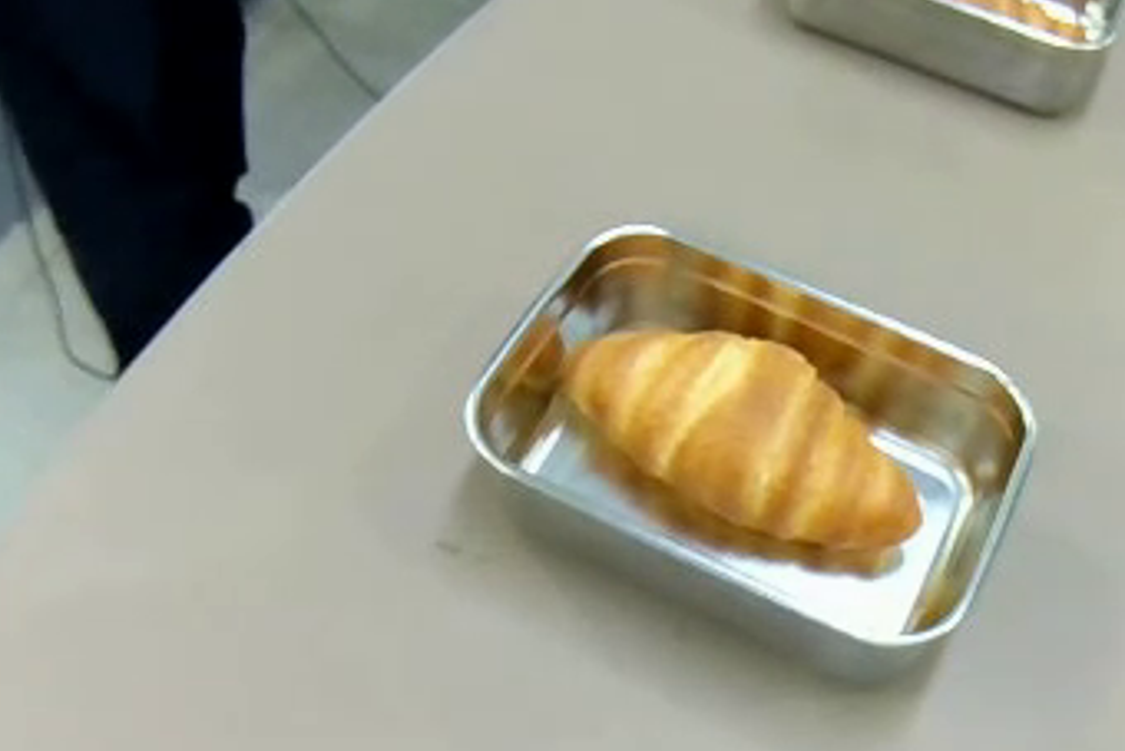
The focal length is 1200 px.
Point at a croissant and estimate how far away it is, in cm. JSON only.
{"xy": [726, 418], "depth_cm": 42.9}
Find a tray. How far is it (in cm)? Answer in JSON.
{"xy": [947, 411], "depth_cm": 45.2}
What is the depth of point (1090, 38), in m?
0.606
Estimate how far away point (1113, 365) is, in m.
0.515
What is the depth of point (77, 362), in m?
1.538
